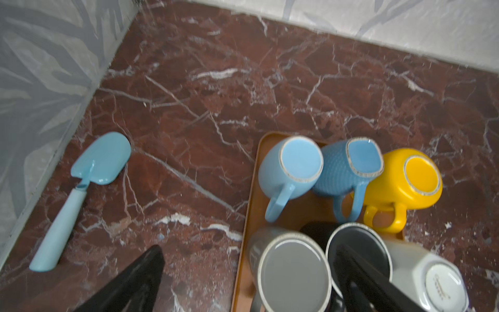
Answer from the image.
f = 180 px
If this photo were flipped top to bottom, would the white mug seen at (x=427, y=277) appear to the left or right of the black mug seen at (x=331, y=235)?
right
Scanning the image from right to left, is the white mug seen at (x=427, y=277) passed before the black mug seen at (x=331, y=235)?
yes
